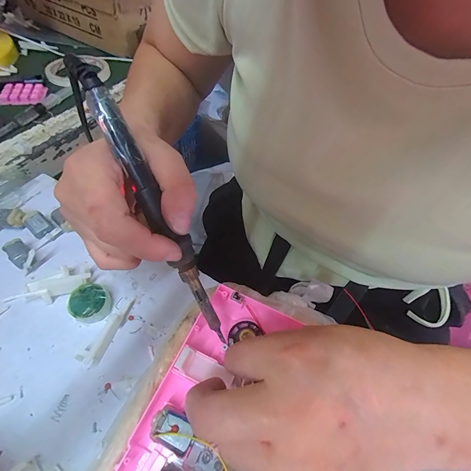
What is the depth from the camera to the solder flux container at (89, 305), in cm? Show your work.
Opposite edges: (67, 303), (112, 303)
Physical span across the view ≈ 4.0 cm
Apparent span = 112 − 67 = 45 px
Focal length ≈ 280 px
Depth = focal length × physical span / apparent span = 280 × 4.0 / 45 = 24.9 cm
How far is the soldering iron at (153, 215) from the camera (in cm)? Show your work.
Opposite edges: (65, 56), (224, 343)
Physical span across the view ≈ 20.4 cm
Apparent span = √((224 − 65)² + (343 − 56)²) = 328 px
Depth = focal length × physical span / apparent span = 280 × 20.4 / 328 = 17.4 cm
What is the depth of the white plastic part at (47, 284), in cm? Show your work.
Opposite edges: (8, 303), (83, 270)
Physical span across the view ≈ 7.5 cm
Apparent span = √((83 − 8)² + (303 − 270)²) = 82 px
Depth = focal length × physical span / apparent span = 280 × 7.5 / 82 = 25.6 cm
